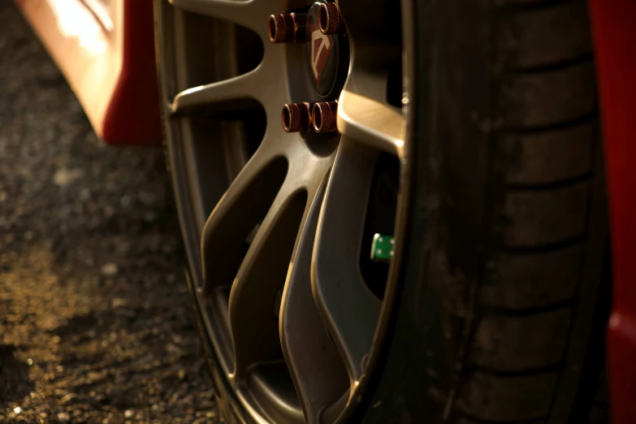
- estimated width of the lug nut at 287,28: 2.1 centimetres
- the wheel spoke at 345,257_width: 3.4 centimetres
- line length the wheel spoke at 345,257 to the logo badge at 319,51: 16.8 centimetres
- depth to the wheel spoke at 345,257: 79.7 centimetres
